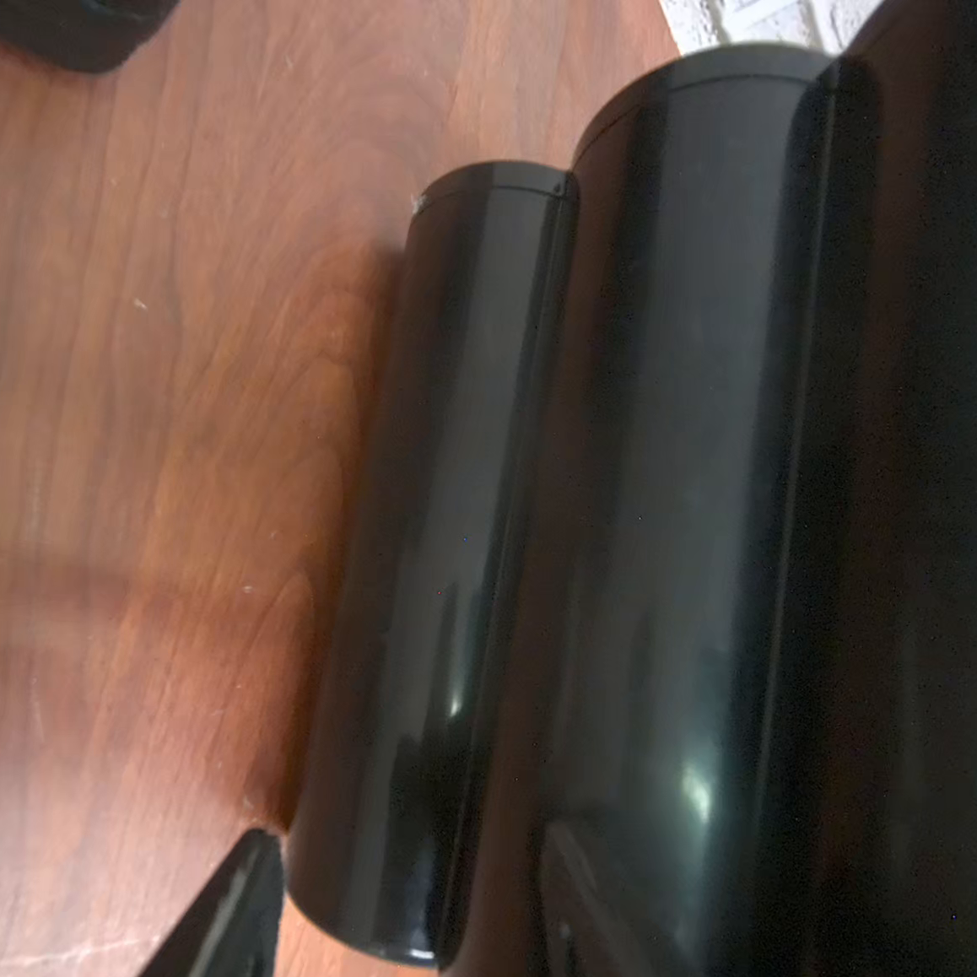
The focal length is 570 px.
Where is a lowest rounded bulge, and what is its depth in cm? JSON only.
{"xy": [408, 526], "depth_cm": 13.4}
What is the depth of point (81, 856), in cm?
13.1
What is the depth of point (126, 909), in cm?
13.9
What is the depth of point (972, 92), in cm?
8.9
